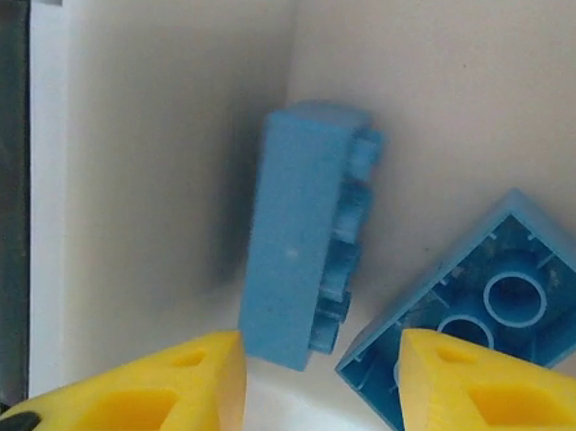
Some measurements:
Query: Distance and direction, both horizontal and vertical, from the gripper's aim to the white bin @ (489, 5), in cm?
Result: right 4.1 centimetres and up 5.2 centimetres
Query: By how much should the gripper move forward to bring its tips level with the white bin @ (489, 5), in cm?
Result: 6.0 centimetres
